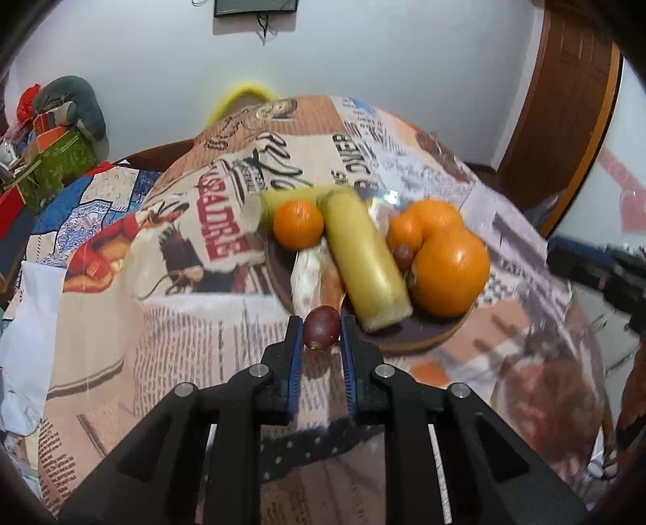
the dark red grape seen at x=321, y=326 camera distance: 116 millimetres
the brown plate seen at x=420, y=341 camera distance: 156 millimetres
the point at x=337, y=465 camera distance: 106 millimetres
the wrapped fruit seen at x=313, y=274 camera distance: 162 millimetres
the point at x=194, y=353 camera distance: 138 millimetres
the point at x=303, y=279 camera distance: 158 millimetres
